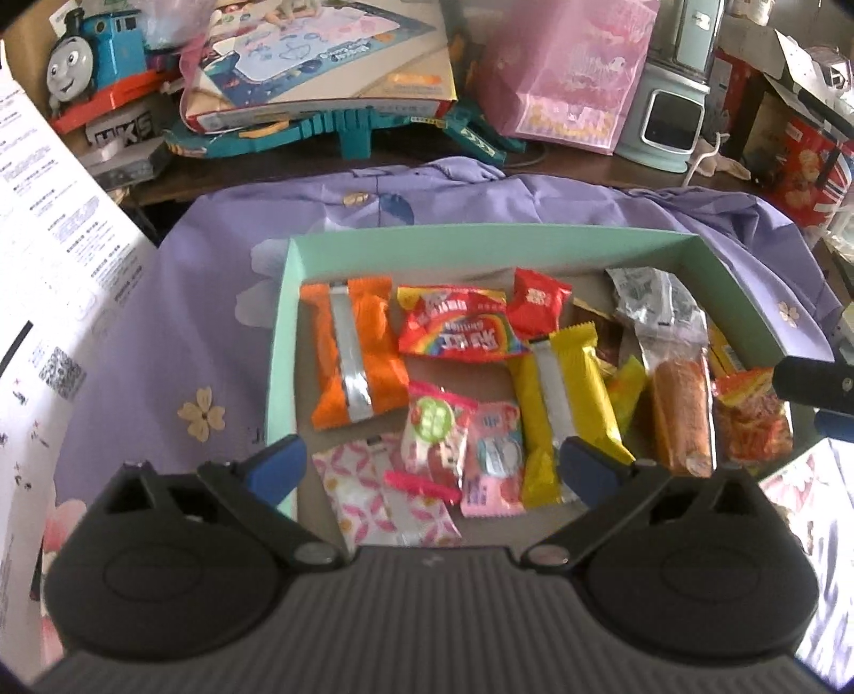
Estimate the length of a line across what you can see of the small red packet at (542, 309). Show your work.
Physical size ≈ 4.0 cm
Edge pixels: (511, 299), (560, 316)
Apparent size = √((560 - 511)² + (316 - 299)²) = 52 px
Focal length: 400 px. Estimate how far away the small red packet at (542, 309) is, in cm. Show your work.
Distance = focal length × physical size / apparent size = 400 × 4.0 / 52 = 30.8 cm
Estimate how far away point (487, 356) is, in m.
0.249
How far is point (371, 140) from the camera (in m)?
0.464
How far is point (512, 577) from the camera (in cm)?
5.5
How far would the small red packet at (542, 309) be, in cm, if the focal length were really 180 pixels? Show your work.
Distance = focal length × physical size / apparent size = 180 × 4.0 / 52 = 13.8 cm
